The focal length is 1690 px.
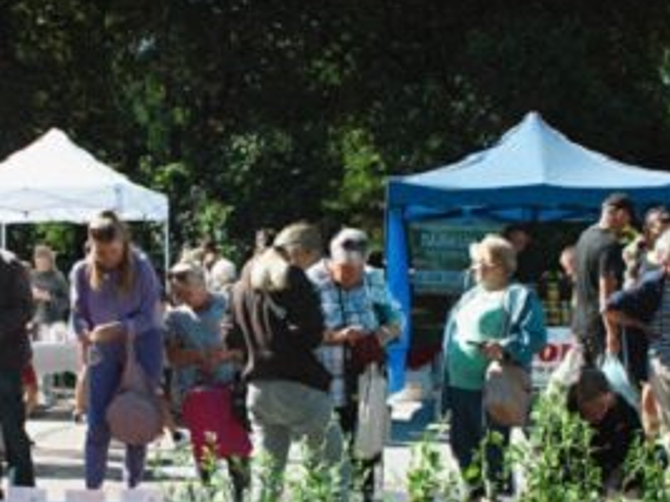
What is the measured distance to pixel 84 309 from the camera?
8.61 meters

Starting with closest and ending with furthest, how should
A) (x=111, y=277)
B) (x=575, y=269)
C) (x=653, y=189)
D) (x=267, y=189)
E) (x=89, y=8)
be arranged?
(x=111, y=277) → (x=575, y=269) → (x=653, y=189) → (x=267, y=189) → (x=89, y=8)

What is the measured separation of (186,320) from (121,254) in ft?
5.37

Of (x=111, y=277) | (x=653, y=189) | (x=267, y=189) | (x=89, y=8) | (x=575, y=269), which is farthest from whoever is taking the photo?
(x=89, y=8)

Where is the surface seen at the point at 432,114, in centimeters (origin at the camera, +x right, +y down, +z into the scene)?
(139, -196, 2450)

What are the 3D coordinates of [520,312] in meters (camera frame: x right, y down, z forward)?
(0.93, 0.31, 8.56)

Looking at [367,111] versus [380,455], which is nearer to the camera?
[380,455]

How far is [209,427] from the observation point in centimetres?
884

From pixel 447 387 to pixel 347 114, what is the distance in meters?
18.6

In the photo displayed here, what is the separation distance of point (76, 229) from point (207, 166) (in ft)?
10.9

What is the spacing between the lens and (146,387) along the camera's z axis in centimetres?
864

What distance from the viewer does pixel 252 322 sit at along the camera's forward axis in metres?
7.70

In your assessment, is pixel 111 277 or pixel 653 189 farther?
pixel 653 189

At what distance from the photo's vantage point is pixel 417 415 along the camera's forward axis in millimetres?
15373

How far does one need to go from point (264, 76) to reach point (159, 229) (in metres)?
3.82

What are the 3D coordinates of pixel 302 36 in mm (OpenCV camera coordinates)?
(-524, -3392, 26937)

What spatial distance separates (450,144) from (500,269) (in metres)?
15.6

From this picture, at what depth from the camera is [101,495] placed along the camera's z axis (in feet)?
25.5

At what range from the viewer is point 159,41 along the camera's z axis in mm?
27155

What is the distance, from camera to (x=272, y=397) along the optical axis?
302 inches

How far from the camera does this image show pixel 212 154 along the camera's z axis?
25758 millimetres

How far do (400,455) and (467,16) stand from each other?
576 inches
